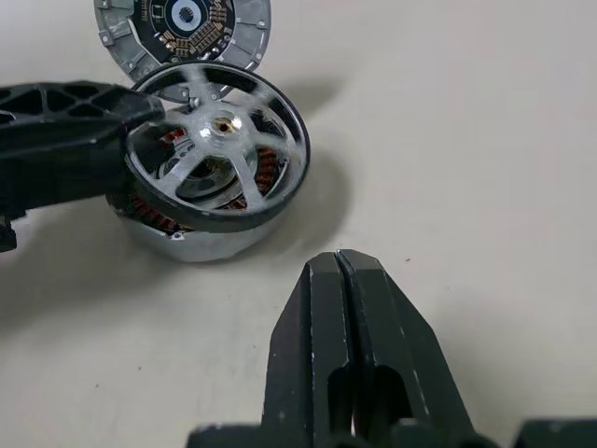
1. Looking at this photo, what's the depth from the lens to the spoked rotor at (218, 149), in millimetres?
161mm
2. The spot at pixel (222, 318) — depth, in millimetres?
170mm
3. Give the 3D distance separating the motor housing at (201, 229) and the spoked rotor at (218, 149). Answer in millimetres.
36mm
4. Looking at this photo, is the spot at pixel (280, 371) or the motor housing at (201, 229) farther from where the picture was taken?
the motor housing at (201, 229)
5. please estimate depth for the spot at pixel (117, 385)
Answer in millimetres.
157mm
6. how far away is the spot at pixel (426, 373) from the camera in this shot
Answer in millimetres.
61mm
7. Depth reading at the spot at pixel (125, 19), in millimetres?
189mm
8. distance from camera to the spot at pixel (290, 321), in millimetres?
72mm
